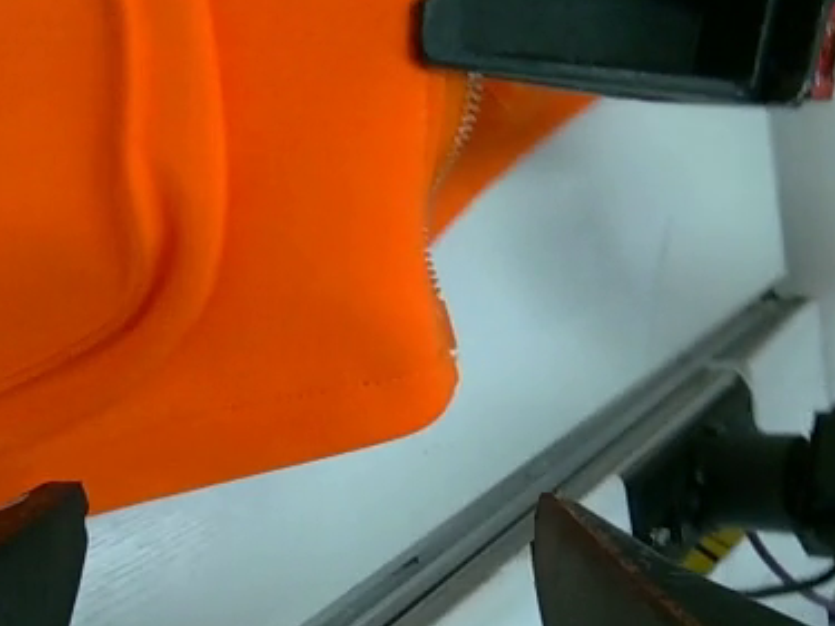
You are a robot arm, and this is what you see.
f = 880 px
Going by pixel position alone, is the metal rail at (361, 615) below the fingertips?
yes
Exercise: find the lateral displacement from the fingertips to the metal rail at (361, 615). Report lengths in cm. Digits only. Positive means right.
+1.5
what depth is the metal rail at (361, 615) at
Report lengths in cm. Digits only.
34.6
